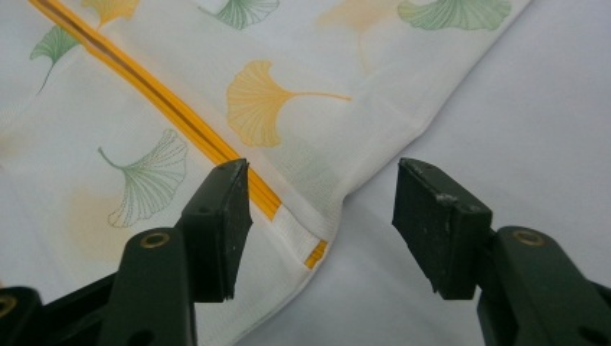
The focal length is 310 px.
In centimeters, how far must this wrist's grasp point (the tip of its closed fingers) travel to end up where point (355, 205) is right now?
3.4

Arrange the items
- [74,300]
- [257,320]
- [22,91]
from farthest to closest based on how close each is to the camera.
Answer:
[22,91] > [257,320] > [74,300]

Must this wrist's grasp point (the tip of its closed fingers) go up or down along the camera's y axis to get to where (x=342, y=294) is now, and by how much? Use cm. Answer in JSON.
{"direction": "down", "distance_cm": 4.4}

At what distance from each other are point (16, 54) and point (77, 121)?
0.098 m

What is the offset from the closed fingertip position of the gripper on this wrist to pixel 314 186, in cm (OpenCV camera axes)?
(-0.4, 0.0, 3.6)

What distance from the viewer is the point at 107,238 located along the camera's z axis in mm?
159

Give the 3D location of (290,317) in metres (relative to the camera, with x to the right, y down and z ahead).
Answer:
(-0.006, 0.061, 0.131)

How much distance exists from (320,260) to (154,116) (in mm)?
126

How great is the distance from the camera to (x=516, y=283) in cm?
5.6

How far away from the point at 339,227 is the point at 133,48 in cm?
18.2

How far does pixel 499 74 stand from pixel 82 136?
0.233m

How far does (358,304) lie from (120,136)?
0.159m

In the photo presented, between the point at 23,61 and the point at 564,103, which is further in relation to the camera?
the point at 23,61

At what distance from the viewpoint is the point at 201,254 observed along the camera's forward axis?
0.232ft

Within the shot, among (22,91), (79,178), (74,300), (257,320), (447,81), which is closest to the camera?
(74,300)

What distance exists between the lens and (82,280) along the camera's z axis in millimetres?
154

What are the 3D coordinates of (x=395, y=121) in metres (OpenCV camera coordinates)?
(0.044, -0.025, 0.153)

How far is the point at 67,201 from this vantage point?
17.3 centimetres

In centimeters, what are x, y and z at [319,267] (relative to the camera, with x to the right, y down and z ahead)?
(0.6, 4.1, 13.5)

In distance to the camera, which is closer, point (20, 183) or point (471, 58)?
point (471, 58)

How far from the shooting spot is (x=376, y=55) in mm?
169

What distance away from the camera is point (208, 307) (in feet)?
0.453

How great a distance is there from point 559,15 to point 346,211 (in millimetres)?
147

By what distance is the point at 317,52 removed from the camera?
17.7 centimetres

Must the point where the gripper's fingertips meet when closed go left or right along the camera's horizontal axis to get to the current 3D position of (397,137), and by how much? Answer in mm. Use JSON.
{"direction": "right", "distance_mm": 35}

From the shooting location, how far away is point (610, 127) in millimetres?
133

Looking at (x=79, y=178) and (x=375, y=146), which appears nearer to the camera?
(x=375, y=146)
